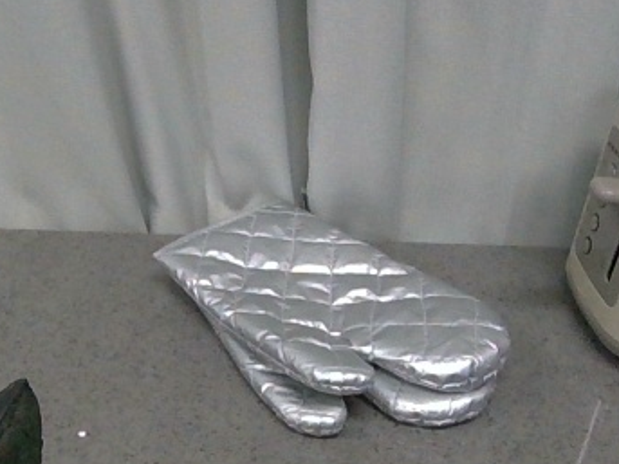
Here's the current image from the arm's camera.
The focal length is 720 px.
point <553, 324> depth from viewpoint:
604 millimetres
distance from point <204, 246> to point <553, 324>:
295 millimetres
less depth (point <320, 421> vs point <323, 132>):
Point <320, 421>
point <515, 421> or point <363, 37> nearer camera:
Point <515, 421>
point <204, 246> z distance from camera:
598 millimetres
